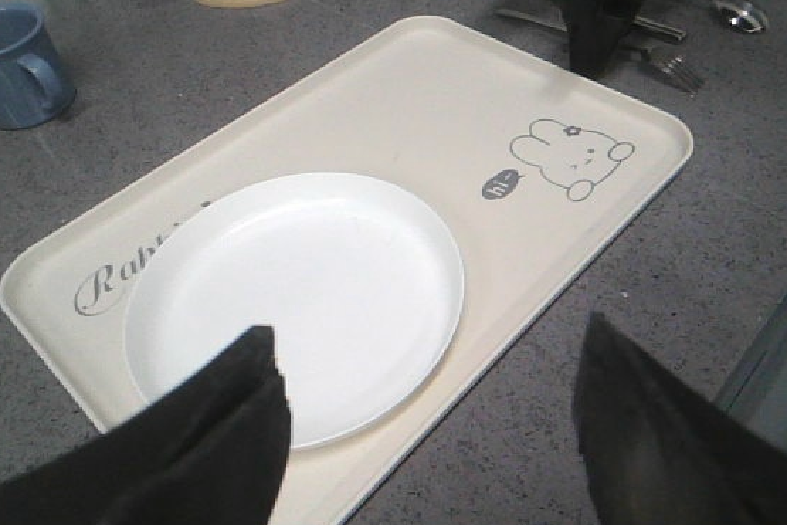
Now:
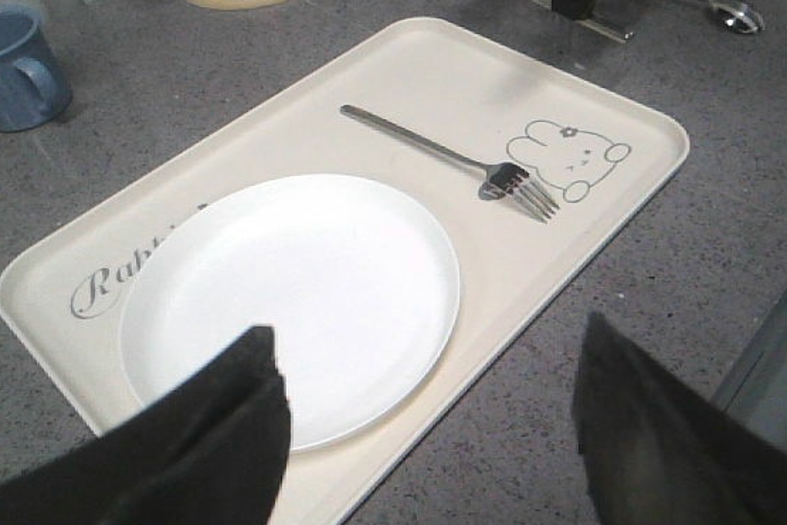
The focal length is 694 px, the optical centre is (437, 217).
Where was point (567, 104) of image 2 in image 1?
[571, 103]
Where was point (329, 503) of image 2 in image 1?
[333, 500]
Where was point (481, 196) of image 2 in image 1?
[485, 195]
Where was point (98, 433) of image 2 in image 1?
[102, 430]
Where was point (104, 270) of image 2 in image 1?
[108, 267]
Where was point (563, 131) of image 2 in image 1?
[567, 129]
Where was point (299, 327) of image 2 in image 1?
[302, 325]
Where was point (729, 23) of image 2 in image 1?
[733, 22]
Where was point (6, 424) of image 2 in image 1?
[10, 421]
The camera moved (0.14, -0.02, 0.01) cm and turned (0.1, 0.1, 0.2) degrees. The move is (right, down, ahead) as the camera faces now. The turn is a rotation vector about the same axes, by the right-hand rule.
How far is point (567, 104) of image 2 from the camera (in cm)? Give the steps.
Match in image 1: (571, 103)
Lens distortion: small
Without the rotation = (571, 103) rotated by (-0.1, -0.1, -0.2) degrees = (569, 104)
Disparity in x = 569 - 567 = 2 px, too small to triangulate
Depth ≈ 49.9 cm
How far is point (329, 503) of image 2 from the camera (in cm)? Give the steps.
Match in image 1: (333, 500)
Lens distortion: small
Without the rotation = (333, 500) rotated by (-0.1, -0.1, -0.2) degrees = (333, 502)
Disparity in x = 333 - 329 = 4 px, too small to triangulate
Depth ≈ 31.8 cm
